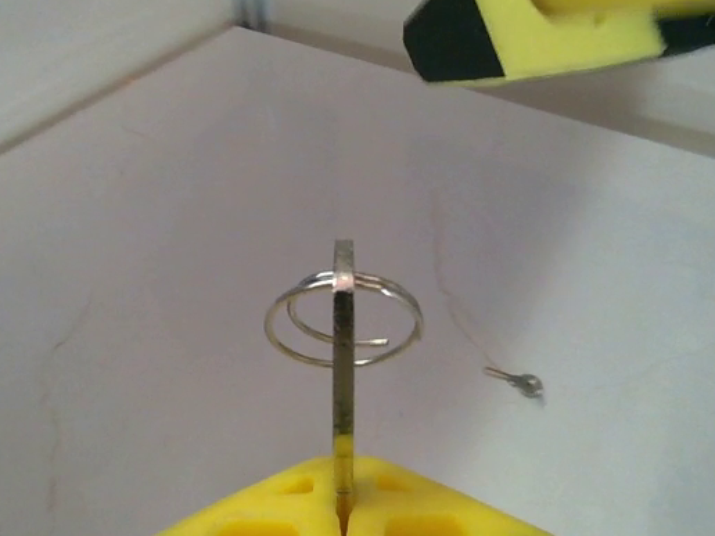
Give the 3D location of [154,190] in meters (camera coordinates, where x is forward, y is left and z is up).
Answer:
(0.455, 0.171, 0.065)

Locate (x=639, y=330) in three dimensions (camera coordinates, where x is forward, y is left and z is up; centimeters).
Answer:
(35.8, -18.3, -4.1)

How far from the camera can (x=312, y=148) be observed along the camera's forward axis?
501 mm

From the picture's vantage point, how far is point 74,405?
0.311 meters

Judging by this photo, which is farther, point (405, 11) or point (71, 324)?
point (405, 11)

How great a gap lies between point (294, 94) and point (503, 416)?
1.313 ft

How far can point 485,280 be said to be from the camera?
15.25 inches

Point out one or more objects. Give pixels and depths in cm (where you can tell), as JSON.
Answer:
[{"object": "ring", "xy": [415, 333]}, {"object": "upright key", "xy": [344, 377], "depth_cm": 7.2}]

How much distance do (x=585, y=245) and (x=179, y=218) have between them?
12.36 inches

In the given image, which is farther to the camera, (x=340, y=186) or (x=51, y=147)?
(x=51, y=147)

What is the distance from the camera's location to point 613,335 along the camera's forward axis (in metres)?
0.354

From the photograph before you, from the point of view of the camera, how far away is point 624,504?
0.277 m

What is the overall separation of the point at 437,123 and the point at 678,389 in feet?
1.043

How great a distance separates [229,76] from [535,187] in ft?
1.151

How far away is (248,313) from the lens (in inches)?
14.27

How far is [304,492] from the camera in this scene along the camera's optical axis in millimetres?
79

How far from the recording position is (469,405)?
0.317 meters

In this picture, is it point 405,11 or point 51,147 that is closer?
point 51,147
